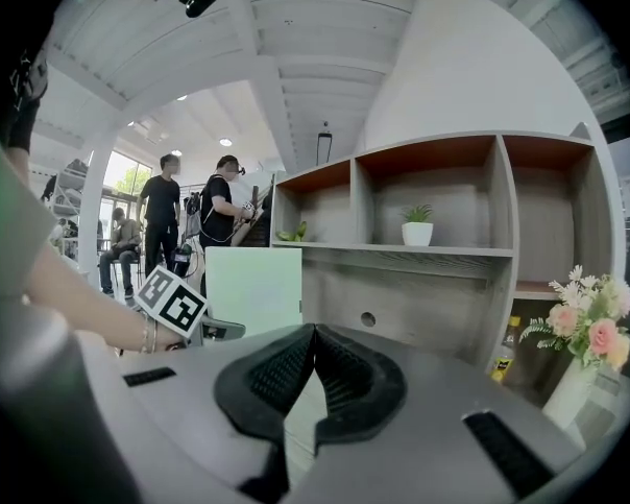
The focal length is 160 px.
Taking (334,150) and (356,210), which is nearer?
(356,210)

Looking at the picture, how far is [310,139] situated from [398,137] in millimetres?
1841

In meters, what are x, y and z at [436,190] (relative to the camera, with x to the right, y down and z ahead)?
(0.307, -0.155, 0.322)

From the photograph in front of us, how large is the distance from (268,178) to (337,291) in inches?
238.07

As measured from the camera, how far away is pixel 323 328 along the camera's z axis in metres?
0.10

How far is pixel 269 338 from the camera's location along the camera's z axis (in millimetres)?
83

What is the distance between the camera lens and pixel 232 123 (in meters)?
3.20

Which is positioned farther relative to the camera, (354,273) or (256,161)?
(256,161)

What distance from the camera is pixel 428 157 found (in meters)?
0.27

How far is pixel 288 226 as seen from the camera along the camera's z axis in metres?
0.59

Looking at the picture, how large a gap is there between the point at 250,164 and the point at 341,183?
18.744ft

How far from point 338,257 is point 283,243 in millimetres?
183

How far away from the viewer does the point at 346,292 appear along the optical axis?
1.625 feet

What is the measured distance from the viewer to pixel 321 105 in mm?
1607

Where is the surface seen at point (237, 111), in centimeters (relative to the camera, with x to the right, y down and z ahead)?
(-188.6, -336.9, 277.1)

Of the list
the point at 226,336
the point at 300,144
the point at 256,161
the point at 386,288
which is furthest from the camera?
the point at 256,161

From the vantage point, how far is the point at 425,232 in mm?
274

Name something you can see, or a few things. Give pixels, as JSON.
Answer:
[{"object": "green box", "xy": [253, 290]}]
